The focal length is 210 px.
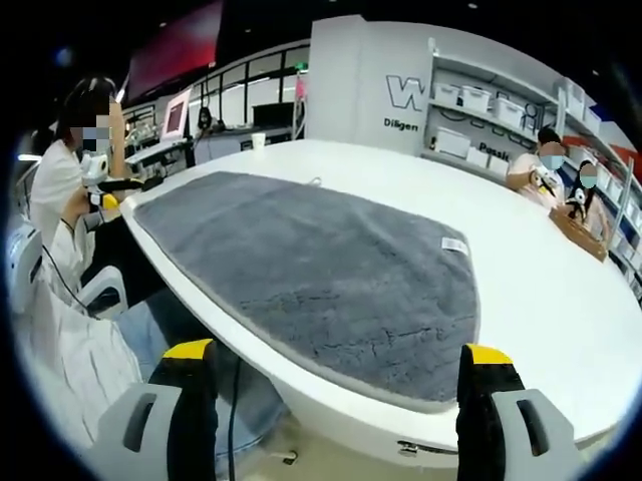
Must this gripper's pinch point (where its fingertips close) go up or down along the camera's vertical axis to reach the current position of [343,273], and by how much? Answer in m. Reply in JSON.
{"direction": "up", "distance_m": 0.027}

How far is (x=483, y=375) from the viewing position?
62 mm

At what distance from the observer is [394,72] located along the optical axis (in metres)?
1.942

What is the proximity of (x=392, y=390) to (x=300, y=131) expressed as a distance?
10.190 feet

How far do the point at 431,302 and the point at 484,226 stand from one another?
1.034ft

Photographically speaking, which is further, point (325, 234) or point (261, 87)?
point (261, 87)

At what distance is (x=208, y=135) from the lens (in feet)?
7.790

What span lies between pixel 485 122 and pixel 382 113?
4.496 feet

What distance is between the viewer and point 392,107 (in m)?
2.233

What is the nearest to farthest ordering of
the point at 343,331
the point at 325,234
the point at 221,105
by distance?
the point at 343,331, the point at 325,234, the point at 221,105

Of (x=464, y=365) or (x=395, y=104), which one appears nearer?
(x=464, y=365)

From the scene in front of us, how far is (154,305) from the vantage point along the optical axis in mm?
333

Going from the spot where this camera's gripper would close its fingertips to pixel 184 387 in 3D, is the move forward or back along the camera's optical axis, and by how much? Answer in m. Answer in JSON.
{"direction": "back", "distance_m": 0.073}

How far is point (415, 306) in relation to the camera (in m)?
0.201

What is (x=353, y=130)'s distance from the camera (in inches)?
99.53

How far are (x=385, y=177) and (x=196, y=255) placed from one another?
538 millimetres

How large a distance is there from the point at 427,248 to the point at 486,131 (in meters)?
2.754

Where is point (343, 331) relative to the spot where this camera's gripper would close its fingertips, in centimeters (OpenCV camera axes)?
(-0.1, 1.8, 4.8)

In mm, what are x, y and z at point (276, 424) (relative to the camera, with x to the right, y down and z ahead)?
(-96, 303, 260)

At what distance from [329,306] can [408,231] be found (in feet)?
0.641

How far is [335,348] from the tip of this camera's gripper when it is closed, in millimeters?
45

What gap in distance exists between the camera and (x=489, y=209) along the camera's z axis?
0.487m

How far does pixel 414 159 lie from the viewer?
3.131 feet

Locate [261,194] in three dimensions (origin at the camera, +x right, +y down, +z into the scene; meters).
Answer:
(-0.149, -0.113, 0.419)

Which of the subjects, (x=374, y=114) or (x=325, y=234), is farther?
(x=374, y=114)

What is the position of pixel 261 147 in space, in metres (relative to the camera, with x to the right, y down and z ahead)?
(-0.358, -0.511, 0.942)

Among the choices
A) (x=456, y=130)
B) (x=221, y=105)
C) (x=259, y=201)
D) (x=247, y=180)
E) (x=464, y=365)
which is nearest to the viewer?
(x=464, y=365)
